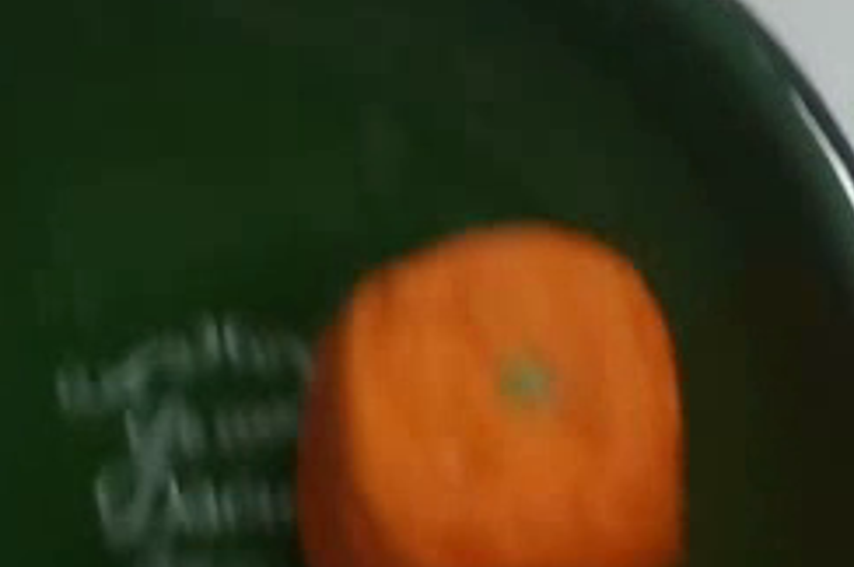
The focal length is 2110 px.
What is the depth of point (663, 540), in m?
0.309
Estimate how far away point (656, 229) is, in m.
0.344
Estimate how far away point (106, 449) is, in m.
0.340
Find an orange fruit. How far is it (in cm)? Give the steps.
Position in the image: (495, 432)
Edges: (299, 456), (680, 456)
Size in the image = 680 - 299 = 381 px
Actual size: about 5.7 cm
Depth = focal length * actual size / size in the image = 2110 * 5.7 / 381 = 31.6 cm
